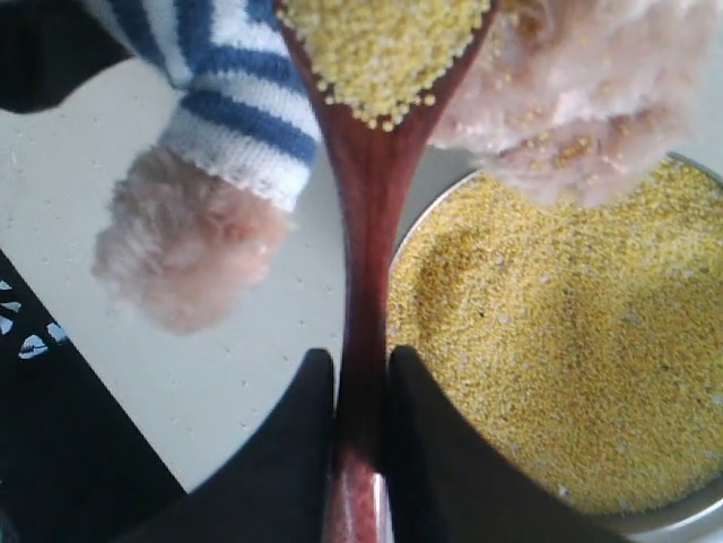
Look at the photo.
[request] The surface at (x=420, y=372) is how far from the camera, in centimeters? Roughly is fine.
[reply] 11 centimeters
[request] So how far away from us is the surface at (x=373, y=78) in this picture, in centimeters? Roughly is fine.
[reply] 10 centimeters
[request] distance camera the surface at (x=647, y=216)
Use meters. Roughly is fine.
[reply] 0.21 meters
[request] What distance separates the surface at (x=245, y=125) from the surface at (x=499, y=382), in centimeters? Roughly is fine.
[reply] 15 centimeters
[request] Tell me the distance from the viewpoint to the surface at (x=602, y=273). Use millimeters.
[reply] 220 millimeters
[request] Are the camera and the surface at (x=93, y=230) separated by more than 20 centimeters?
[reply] Yes
